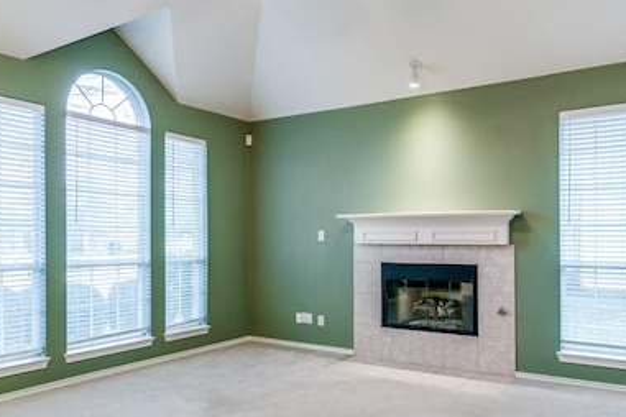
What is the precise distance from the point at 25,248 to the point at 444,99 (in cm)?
405

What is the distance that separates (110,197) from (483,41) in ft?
12.0

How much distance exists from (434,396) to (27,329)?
3.37 meters

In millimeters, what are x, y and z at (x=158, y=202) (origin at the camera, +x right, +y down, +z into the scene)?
(-1595, -48, 5430)

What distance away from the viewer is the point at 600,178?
4.46 metres

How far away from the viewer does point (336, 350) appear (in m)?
5.78

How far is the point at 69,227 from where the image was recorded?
4.61 meters

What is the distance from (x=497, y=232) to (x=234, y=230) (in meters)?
3.10

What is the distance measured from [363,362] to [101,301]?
265 cm

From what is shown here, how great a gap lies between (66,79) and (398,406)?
3887 millimetres

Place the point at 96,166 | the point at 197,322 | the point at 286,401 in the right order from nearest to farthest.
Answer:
the point at 286,401 → the point at 96,166 → the point at 197,322

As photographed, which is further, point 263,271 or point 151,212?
point 263,271

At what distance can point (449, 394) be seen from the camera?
13.6ft

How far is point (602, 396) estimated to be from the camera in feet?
13.4

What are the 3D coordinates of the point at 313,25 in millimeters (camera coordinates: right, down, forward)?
(1, -1667, 4914)

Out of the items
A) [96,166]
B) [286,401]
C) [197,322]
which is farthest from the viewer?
[197,322]

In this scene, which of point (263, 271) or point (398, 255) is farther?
point (263, 271)

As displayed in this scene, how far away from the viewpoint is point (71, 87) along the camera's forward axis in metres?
4.69

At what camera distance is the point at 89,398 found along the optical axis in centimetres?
407

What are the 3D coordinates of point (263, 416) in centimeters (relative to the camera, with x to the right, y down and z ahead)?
(-35, 148, 363)

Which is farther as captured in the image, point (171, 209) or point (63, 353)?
point (171, 209)

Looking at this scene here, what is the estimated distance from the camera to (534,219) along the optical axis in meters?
4.74

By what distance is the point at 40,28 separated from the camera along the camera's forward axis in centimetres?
402
